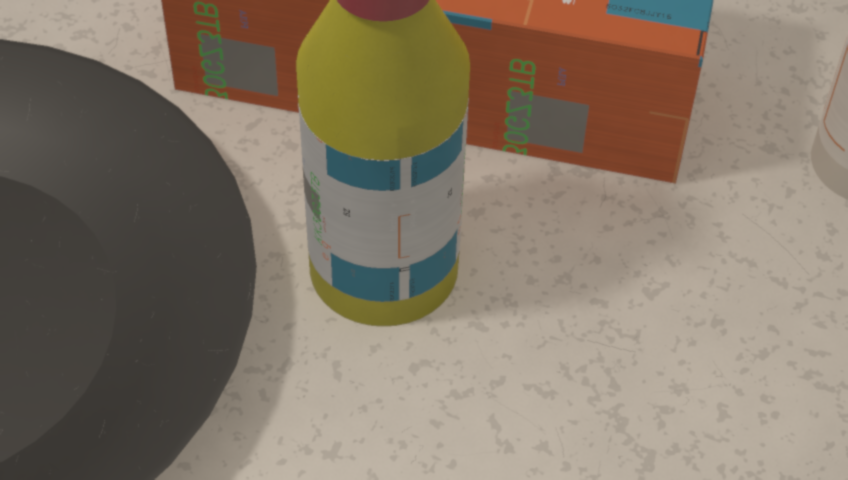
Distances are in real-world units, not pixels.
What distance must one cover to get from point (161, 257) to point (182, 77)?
0.090 meters

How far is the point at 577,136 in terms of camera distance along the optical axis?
59.3 centimetres

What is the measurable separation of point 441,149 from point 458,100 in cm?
1.8

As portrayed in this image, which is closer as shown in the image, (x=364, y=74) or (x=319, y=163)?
(x=364, y=74)

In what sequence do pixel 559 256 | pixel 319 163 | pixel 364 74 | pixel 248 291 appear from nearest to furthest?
pixel 364 74, pixel 319 163, pixel 248 291, pixel 559 256

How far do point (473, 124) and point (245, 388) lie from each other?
137 millimetres

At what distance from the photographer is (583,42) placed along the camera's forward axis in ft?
1.821

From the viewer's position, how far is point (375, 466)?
0.523m

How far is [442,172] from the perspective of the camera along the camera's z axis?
50.5 centimetres

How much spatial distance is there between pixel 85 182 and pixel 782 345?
25.9cm

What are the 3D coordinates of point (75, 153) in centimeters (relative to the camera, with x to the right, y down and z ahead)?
(-13.0, -3.2, 59.2)

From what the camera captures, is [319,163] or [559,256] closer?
[319,163]

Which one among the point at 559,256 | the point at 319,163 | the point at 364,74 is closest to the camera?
the point at 364,74

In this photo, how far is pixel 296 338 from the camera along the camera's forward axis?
55.4 cm

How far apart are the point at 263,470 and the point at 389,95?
135 mm

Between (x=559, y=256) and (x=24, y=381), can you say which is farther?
(x=559, y=256)

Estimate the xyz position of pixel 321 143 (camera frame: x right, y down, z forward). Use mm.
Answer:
(-32, -30, 494)

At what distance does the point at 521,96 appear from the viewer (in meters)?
0.583

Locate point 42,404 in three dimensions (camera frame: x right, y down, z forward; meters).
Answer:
(-0.128, 0.055, 0.531)

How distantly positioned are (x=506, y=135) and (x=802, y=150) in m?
0.116

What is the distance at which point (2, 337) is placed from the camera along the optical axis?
547 millimetres

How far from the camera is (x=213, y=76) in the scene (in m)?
0.614

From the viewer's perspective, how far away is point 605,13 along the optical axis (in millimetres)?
560
